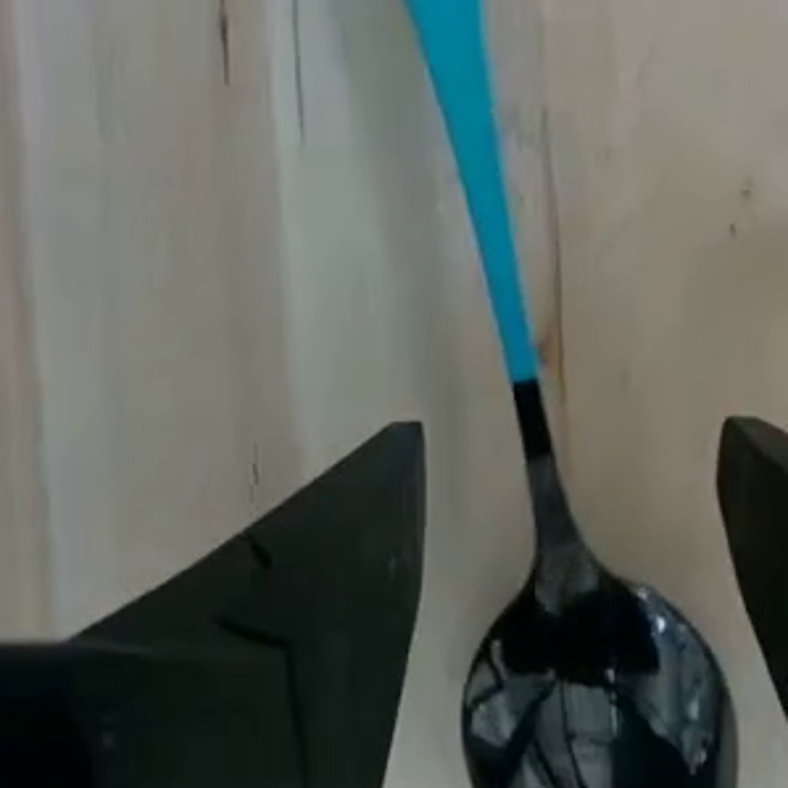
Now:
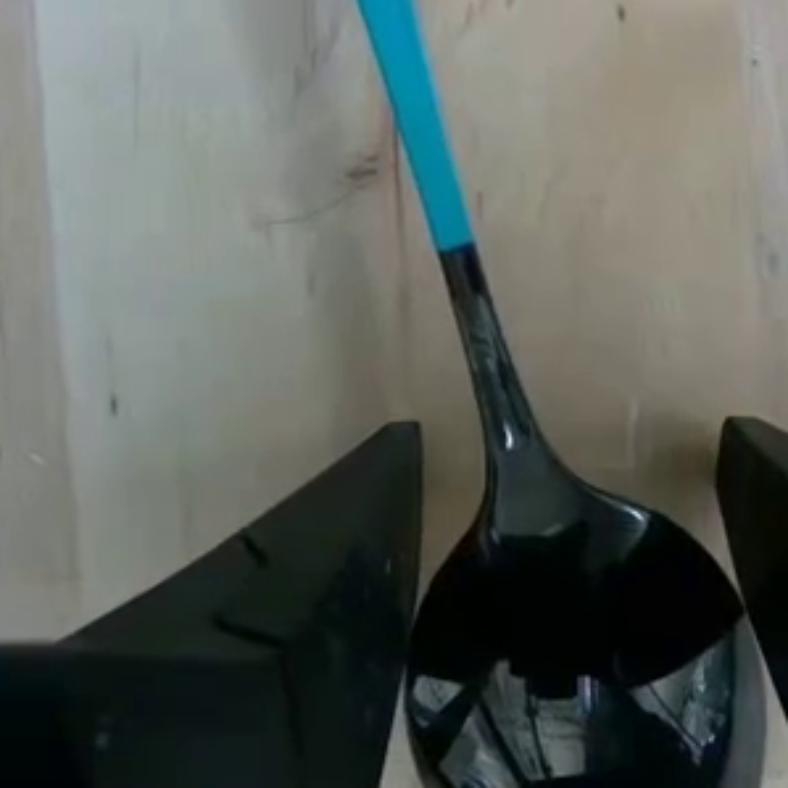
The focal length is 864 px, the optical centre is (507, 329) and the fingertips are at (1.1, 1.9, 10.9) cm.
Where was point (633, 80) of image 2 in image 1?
[741, 282]
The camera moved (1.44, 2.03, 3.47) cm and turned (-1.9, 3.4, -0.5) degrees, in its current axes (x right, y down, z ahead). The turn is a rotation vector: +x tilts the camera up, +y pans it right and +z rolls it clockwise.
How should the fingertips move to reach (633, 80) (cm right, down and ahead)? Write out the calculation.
Same point in image 1: (741, 282)
Lens distortion: small
Without the rotation = (741, 282) rotated by (1.9, -3.4, 0.5) degrees = (688, 256)
Shift in y = 256 − 80 = 176 px
Pixels from centre = 256 − 329 = -73 px
Depth = (focal length × move down − pixels from centre × move ahead) / shift = (864 × 2.03 − (-73) × 3.47) / 176 = (1753.92 − (-253.31)) / 176 = 2007.23 / 176 = 11.4 cm
Right of the camera = (x − centre x) × depth / focal length = (633 − 507) × 11.4 / 864 = 1.7 cm
Down from the camera = (y − centre y) × depth / focal length = (80 − 329) × 11.4 / 864 = -3.3 cm
Offset = (right, down, depth) − fingertips = (1.7, -3.3, 11.4) − (1.1, 1.9, 10.9) = (0.6, -5.2, 0.5) cm
If I closed now, would that point be between the fingertips? no
